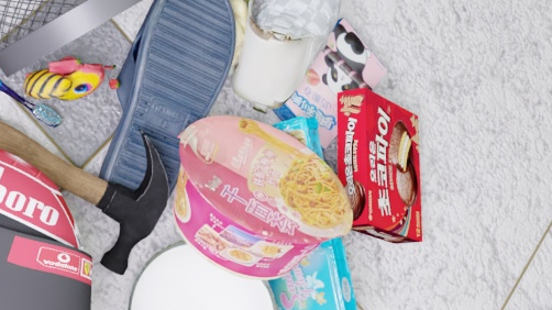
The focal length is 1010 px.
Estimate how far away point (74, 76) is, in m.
0.968
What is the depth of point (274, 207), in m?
0.950
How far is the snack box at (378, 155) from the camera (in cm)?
115.3
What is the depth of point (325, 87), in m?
1.167
